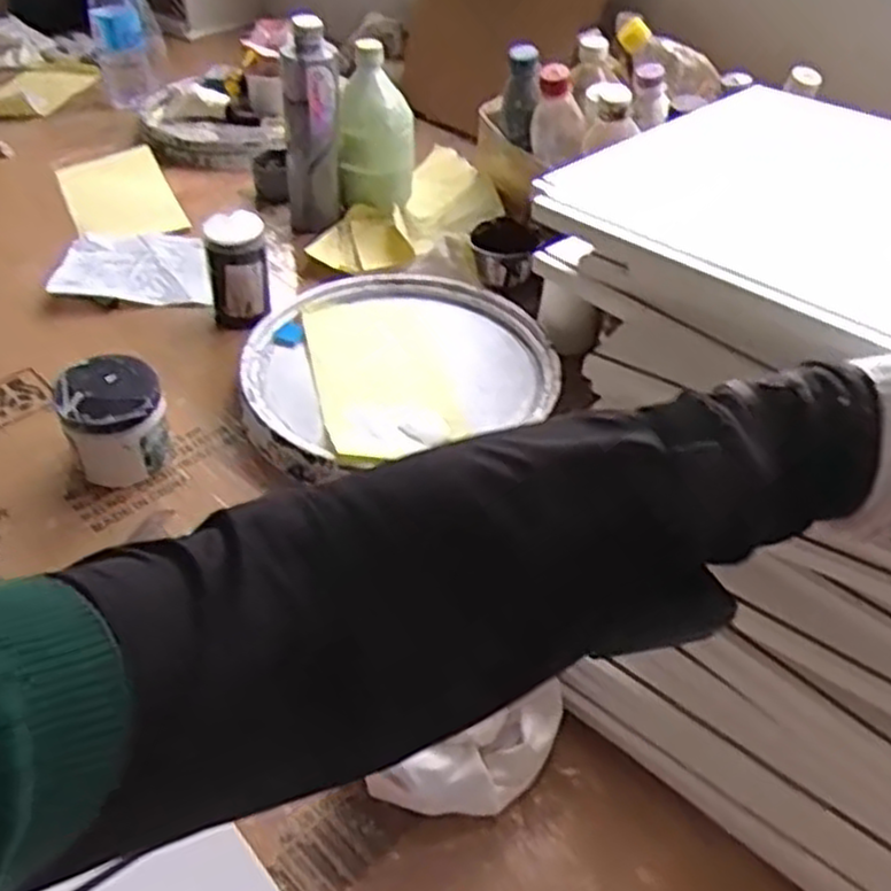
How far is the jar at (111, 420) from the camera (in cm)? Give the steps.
Edge pixels: (111, 353), (111, 489)
Physical size ≈ 10.9 cm
Size in the image = 489 − 353 = 136 px
Focal length ≈ 880 px
Distance = focal length × physical size ÷ size in the image = 880 × 10.9 ÷ 136 = 70.5 cm
